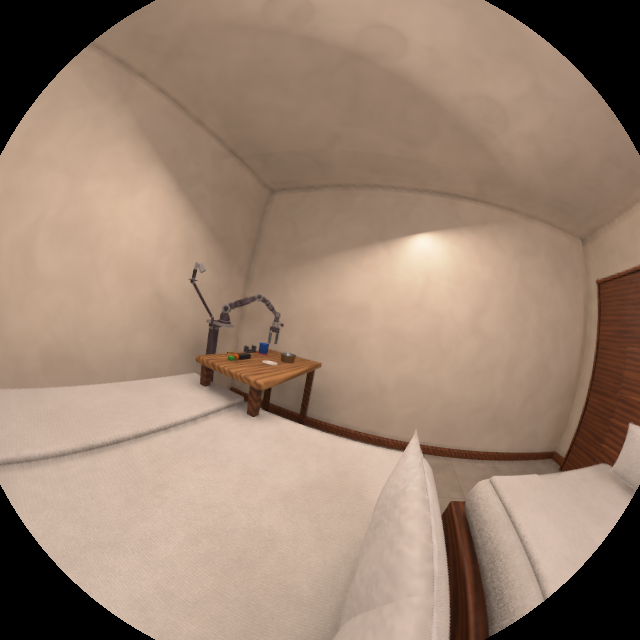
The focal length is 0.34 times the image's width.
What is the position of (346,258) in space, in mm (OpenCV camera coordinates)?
(284, -659, 2248)

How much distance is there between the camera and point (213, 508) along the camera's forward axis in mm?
426

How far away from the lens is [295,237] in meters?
2.472

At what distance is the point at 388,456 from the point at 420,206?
2.366 metres

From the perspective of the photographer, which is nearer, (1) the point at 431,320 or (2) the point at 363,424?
(1) the point at 431,320

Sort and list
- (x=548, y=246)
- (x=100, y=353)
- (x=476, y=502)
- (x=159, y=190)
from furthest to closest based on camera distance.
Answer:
(x=548, y=246) → (x=159, y=190) → (x=100, y=353) → (x=476, y=502)

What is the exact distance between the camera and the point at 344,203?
229.7 cm

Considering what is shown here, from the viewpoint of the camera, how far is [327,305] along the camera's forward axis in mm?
2282

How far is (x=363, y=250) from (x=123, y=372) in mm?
2576

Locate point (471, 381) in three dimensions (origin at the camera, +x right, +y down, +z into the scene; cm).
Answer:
(150.8, 61.2, 173.2)

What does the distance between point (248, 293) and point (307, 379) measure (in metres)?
1.356

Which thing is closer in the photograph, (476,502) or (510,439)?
(476,502)

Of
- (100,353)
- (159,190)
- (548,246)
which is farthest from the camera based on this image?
(548,246)

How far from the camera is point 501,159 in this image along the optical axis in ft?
3.405

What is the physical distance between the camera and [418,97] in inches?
32.73

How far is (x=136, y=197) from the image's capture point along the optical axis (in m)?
1.061

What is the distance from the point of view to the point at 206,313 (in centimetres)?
210.5

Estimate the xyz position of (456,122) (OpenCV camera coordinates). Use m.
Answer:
(1.047, -1.515, 0.920)

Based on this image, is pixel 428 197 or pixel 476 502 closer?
pixel 476 502

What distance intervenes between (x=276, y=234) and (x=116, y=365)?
2287 millimetres

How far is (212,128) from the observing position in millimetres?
1363

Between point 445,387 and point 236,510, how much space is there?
79.96 inches

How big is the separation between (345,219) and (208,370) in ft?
6.764
